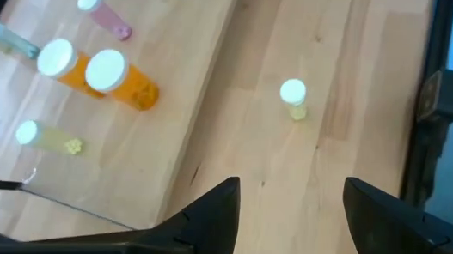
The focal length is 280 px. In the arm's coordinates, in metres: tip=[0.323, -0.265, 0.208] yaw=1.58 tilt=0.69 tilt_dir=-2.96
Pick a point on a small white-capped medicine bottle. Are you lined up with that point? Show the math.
Small white-capped medicine bottle: pixel (292, 88)
Where the gripper would land, going straight down: (303, 223)
Offset right in the image ≈ -0.003 m
Offset up in the image ≈ 0.130 m
Image right, in the arm's axes = (cos(yaw), sin(yaw)) = (cos(1.58), sin(1.58)) = (-0.009, 1.000)
Image up, in the arm's axes = (-sin(yaw), cos(yaw)) = (-1.000, -0.009)
Move = offset right × image right + offset up × image up = -0.003 × (-0.009, 1.000) + 0.130 × (-1.000, -0.009) = (-0.130, -0.004) m
Target = tip + move = (0.323, -0.265) + (-0.130, -0.004) = (0.193, -0.269) m
Distance to move = √((-0.130)² + (-0.004)²) = 0.130 m
Lined up (within 0.02 m)? 0.130 ≥ 0.02, so no
